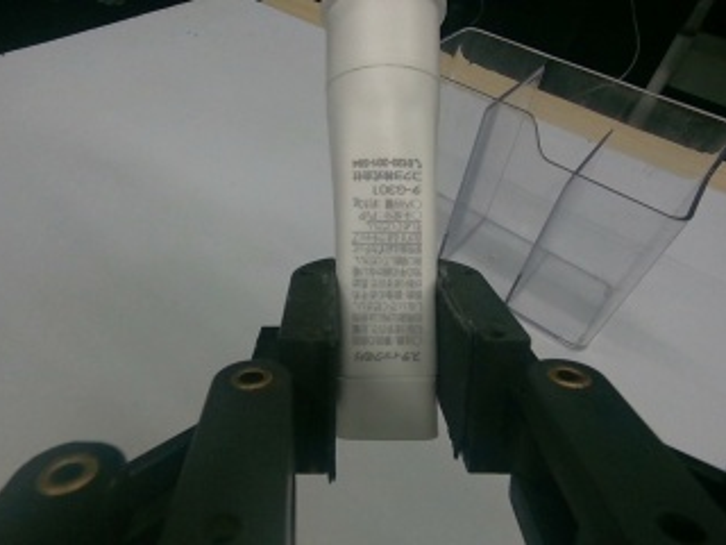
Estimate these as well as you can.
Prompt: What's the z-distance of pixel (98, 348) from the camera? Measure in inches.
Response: Its depth is about 8.4 in.

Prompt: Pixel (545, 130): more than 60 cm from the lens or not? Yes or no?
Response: no

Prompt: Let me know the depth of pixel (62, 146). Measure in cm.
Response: It's 30.6 cm away.

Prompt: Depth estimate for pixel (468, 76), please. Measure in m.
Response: It's 0.253 m away.

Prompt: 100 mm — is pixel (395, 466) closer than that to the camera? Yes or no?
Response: no

